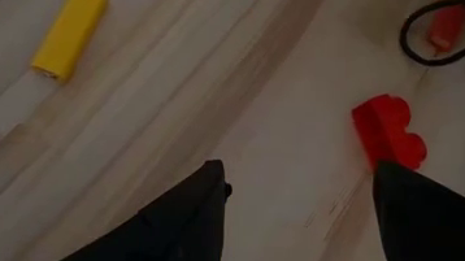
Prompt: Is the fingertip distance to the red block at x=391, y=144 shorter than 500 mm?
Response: yes

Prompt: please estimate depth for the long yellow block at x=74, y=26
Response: around 304 mm

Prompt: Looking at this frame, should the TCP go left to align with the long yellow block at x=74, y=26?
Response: yes

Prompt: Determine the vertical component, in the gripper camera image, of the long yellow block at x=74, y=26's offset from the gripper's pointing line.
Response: 9 mm up

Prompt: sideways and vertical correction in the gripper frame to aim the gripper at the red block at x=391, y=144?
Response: 85 mm right, 80 mm down

